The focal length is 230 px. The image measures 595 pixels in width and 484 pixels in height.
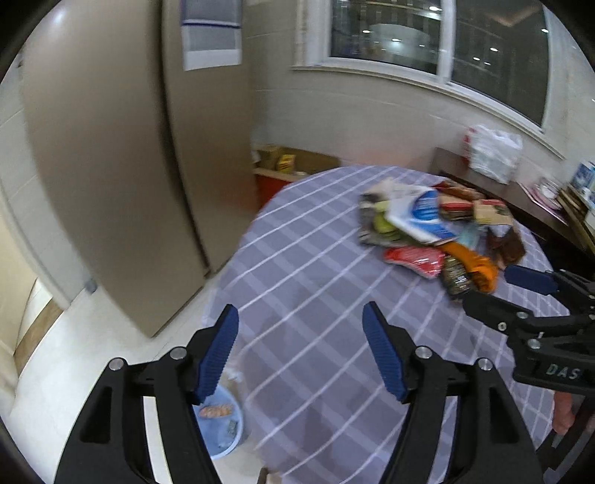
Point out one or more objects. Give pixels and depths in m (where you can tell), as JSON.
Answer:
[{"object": "round table", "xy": [316, 298], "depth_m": 0.209}, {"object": "blue bin", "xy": [223, 424], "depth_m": 0.586}, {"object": "red packet", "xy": [415, 259], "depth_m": 0.224}, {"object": "dark sideboard", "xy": [521, 194]}, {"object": "tall beige fridge", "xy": [112, 168], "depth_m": 0.456}, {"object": "white plastic bag", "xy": [491, 151]}]

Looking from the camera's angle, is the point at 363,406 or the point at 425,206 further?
the point at 425,206

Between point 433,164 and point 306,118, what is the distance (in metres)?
0.76

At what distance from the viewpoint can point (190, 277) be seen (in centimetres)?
94.2

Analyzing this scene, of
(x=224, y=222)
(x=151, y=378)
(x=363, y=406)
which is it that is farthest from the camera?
(x=224, y=222)

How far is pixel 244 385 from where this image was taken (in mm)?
155

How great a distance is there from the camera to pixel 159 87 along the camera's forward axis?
47.9 cm

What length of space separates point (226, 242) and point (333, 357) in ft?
3.38

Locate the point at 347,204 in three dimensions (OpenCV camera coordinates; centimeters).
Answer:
(6.9, -6.5, 32.7)

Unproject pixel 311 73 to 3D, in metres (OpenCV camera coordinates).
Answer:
(0.062, -0.966, 0.988)

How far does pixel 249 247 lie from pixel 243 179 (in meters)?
0.90

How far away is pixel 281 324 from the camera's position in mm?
188

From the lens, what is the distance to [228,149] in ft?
2.87

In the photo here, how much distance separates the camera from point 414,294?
212 millimetres

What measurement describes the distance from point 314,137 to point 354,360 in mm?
1317

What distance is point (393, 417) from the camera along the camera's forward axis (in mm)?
126

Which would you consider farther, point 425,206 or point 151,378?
point 425,206

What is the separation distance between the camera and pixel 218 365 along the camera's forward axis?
3.15 inches
